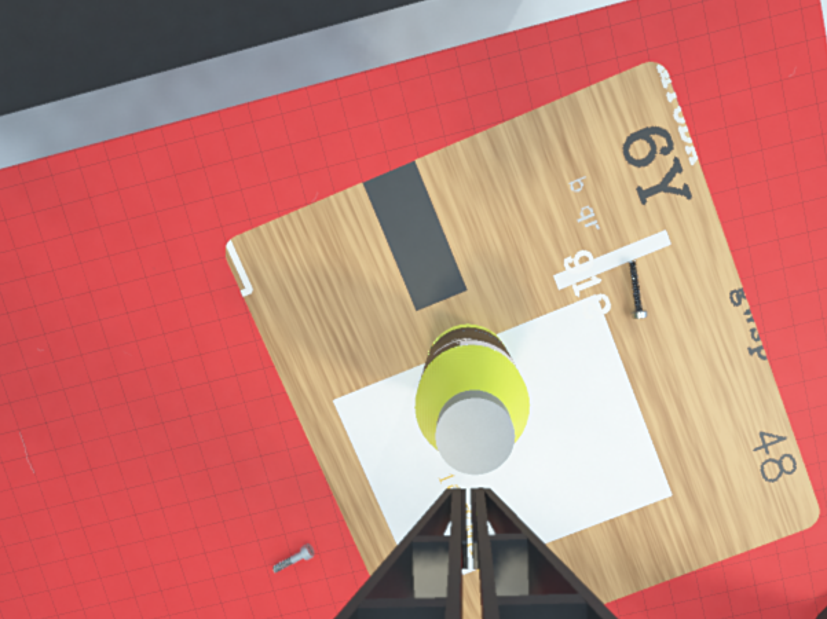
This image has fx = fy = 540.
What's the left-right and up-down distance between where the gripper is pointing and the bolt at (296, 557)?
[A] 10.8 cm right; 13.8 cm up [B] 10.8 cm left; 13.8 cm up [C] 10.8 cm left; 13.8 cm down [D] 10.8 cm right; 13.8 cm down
[C]

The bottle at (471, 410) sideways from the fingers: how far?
0.2 cm right.

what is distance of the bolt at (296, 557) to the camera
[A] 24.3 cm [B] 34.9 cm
[B]

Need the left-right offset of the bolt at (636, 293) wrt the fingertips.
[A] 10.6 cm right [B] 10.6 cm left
[A]

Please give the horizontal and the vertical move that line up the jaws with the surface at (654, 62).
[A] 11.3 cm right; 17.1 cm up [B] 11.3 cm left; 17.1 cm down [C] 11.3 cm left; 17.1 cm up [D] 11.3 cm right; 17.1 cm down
[A]

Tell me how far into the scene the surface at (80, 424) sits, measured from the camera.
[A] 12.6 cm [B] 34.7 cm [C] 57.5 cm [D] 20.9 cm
[B]

